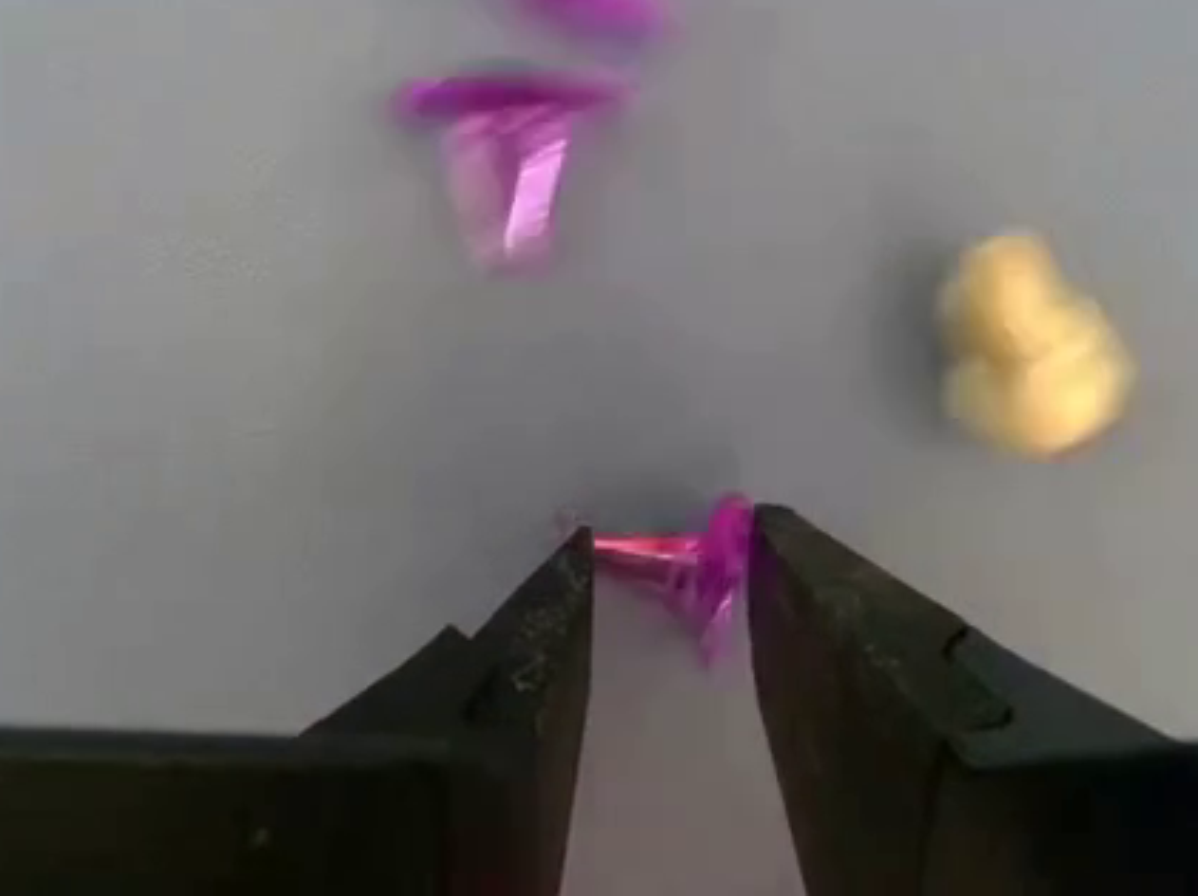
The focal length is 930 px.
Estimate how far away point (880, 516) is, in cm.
11.3
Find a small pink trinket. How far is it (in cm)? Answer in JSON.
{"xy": [678, 564], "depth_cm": 10.9}
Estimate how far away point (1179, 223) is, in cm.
11.1
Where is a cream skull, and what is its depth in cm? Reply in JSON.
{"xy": [1028, 339], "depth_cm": 9.9}
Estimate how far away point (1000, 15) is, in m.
0.106
